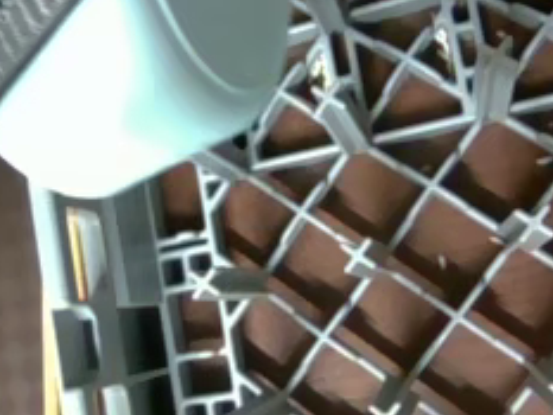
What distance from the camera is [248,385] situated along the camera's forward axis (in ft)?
1.104

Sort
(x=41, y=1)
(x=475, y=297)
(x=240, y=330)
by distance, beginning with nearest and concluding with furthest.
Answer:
1. (x=41, y=1)
2. (x=475, y=297)
3. (x=240, y=330)

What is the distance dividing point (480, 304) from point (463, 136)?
6.9 centimetres

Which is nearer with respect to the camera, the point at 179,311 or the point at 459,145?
the point at 459,145

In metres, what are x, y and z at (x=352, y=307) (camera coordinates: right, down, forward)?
(0.031, 0.042, 0.331)

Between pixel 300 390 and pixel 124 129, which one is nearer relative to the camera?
pixel 124 129

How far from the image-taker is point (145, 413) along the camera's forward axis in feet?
1.035

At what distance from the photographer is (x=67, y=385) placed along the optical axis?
268 mm

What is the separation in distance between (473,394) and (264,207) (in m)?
0.118

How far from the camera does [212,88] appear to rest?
161mm

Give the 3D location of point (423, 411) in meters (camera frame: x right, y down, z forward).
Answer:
(0.060, 0.086, 0.330)

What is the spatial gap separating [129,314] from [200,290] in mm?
32

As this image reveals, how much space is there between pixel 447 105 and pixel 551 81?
1.55 inches

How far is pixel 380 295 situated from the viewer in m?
0.339

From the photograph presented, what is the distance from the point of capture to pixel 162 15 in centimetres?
15.1

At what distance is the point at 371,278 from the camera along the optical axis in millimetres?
335

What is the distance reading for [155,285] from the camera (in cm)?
34.2

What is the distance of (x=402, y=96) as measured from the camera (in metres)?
0.342

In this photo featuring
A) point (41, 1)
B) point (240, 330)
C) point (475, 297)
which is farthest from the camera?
point (240, 330)

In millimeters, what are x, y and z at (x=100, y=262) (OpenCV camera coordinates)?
(-70, 22, 302)

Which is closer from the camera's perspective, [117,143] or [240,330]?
[117,143]

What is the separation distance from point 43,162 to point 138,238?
0.580 feet
